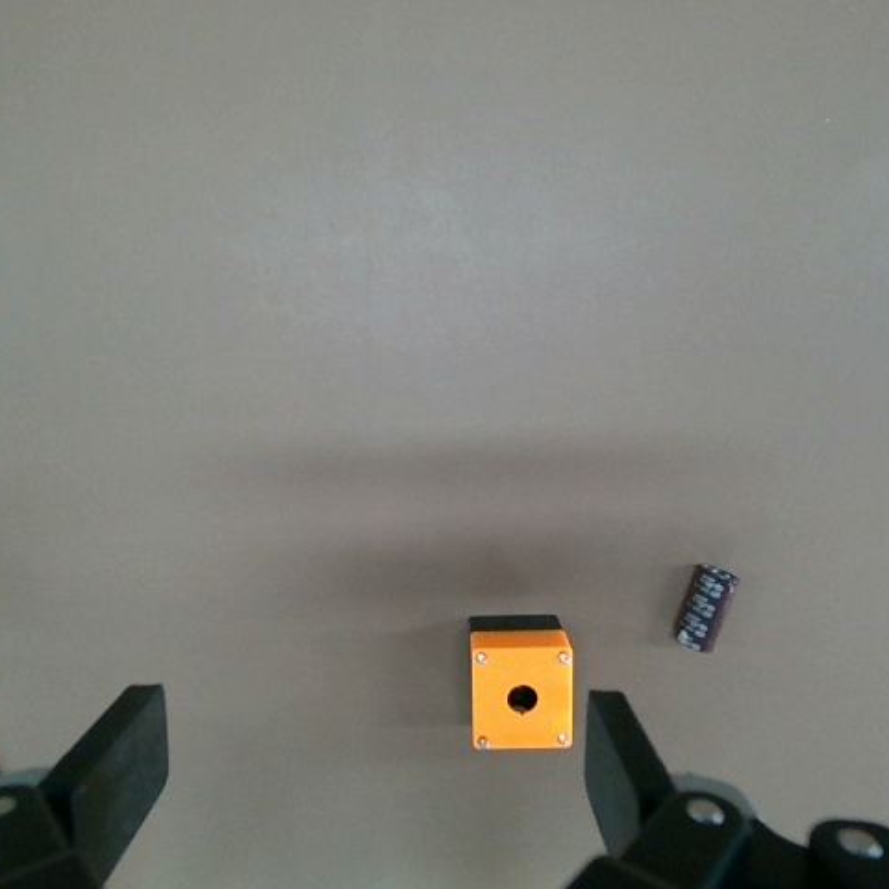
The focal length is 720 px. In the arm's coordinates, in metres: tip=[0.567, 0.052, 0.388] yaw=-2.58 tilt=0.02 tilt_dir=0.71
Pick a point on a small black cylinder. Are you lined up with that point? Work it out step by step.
Small black cylinder: at (708, 608)
Spot straight below the gripper: (424, 464)
Gap right in the image ≈ 0.214 m
Gap up in the image ≈ -0.107 m
Image right, in the arm's axes = (cos(yaw), sin(yaw)) = (cos(-2.58), sin(-2.58)) = (-0.846, -0.533)
Image up, in the arm's axes = (-sin(yaw), cos(yaw)) = (0.533, -0.846)
Move = gap right × image right + gap up × image up = 0.214 × (-0.846, -0.533) + (-0.107) × (0.533, -0.846) = (-0.238, -0.024) m
Target = tip + move = (0.567, 0.052) + (-0.238, -0.024) = (0.329, 0.028) m
Length of the move = √((-0.238)² + (-0.024)²) = 0.239 m
Lined up (within 0.02 m)? 0.239 ≥ 0.02, so no
